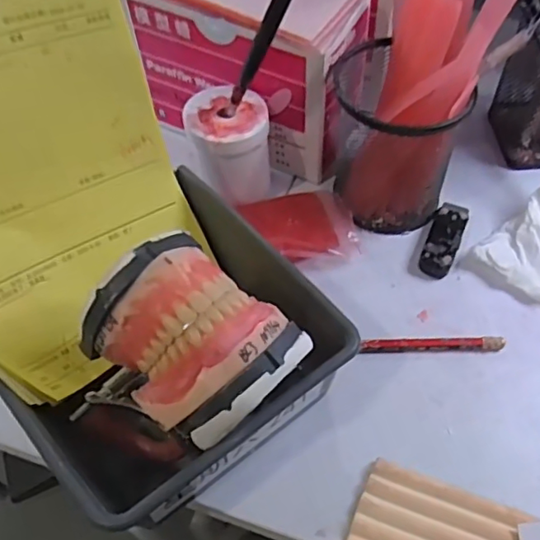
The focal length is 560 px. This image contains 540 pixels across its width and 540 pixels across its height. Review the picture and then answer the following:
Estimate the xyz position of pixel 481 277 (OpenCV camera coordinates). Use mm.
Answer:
(152, 8, 389)

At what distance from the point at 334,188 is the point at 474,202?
0.110 m

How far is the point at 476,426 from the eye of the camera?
0.322 meters

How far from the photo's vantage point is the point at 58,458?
259mm

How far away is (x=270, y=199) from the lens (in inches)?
17.00

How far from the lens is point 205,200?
14.24 inches

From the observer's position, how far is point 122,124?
342 millimetres

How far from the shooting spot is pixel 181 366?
24.3 centimetres

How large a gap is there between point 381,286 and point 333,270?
0.117 ft

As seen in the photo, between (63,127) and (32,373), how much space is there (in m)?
0.131

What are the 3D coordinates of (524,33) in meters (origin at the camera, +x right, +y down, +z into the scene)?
(0.181, -0.162, 0.405)

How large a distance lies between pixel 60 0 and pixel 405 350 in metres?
0.263

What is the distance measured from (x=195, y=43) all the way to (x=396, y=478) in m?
0.316

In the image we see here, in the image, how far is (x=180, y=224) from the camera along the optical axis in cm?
36.8

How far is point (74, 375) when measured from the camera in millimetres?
314

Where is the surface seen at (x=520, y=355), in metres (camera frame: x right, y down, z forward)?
(0.166, 0.058, 0.349)

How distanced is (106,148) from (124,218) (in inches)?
1.53

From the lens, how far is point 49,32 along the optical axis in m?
0.308
